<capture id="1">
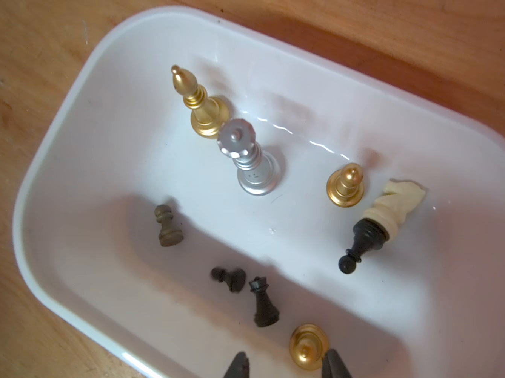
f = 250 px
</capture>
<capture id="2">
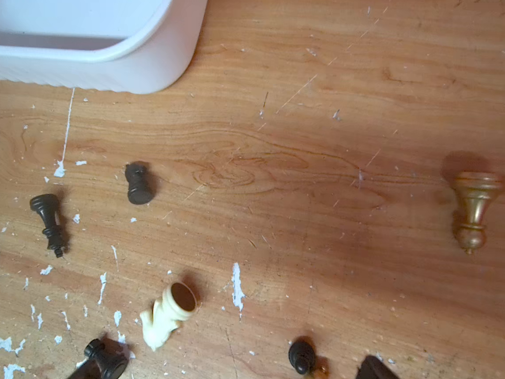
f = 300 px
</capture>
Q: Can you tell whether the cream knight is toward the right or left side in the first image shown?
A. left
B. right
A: B. right
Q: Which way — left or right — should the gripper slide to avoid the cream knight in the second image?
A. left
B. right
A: B. right
